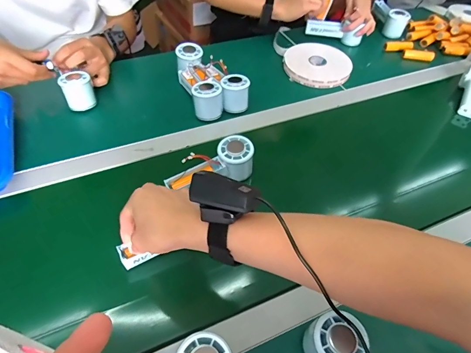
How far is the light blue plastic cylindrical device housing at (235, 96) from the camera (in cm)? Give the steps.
Edge pixels: (235, 73), (235, 113)
Physical span ≈ 7.9 cm
Apparent span = 113 − 73 = 40 px
Focal length ≈ 330 px
Distance = focal length × physical span / apparent span = 330 × 7.9 / 40 = 65.2 cm
